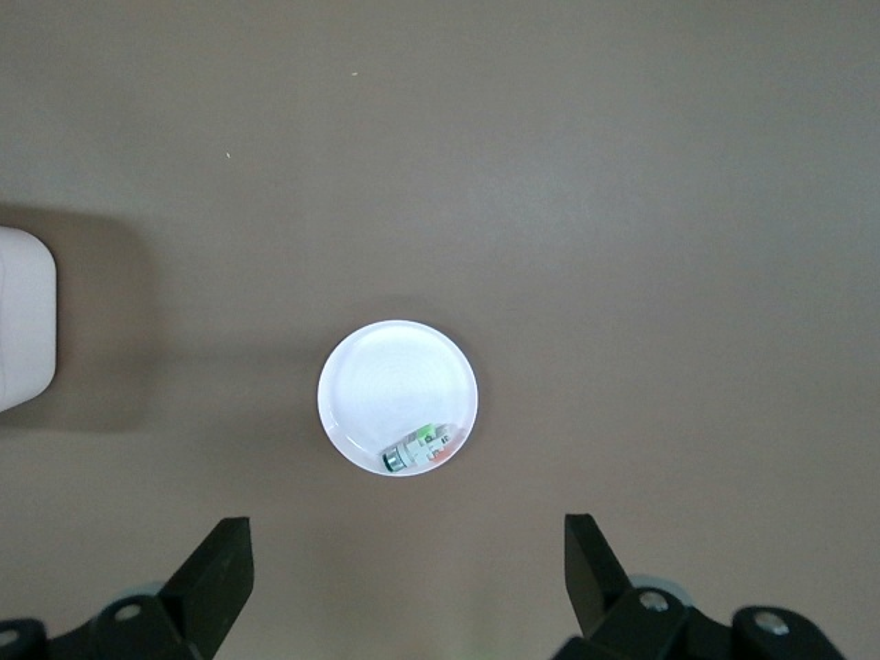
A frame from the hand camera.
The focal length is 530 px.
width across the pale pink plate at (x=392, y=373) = 185 millimetres
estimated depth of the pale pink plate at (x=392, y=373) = 619 millimetres
